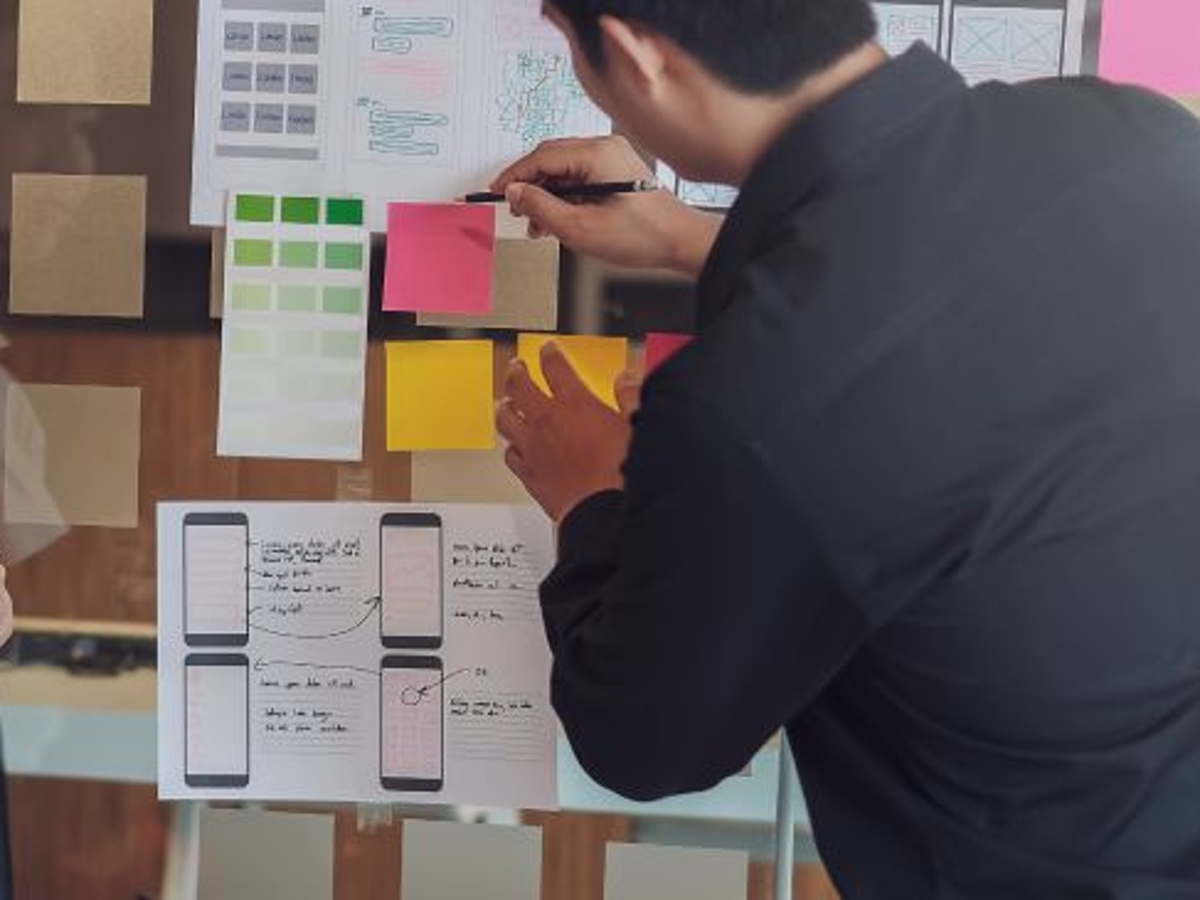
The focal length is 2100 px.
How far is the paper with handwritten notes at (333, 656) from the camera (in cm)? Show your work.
Edge pixels: (157, 656), (548, 656)
Actual size ≈ 36.7 cm
Size in the image = 548 - 157 = 391 px
Distance = focal length · actual size / size in the image = 2100 · 36.7 / 391 = 197.1 cm
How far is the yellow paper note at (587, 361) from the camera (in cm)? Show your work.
Edge pixels: (516, 346), (626, 374)
Actual size ≈ 10.5 cm
Size in the image = √((626 - 516)² + (374 - 346)²) = 114 px
Distance = focal length · actual size / size in the image = 2100 · 10.5 / 114 = 193.4 cm
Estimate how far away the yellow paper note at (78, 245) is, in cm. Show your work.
Edge pixels: (78, 174), (78, 317)
Actual size ≈ 13.7 cm
Size in the image = 317 - 174 = 143 px
Distance = focal length · actual size / size in the image = 2100 · 13.7 / 143 = 201.2 cm
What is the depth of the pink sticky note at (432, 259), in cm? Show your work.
Edge pixels: (384, 259), (495, 259)
Actual size ≈ 10.2 cm
Size in the image = 495 - 384 = 111 px
Distance = focal length · actual size / size in the image = 2100 · 10.2 / 111 = 193.0 cm
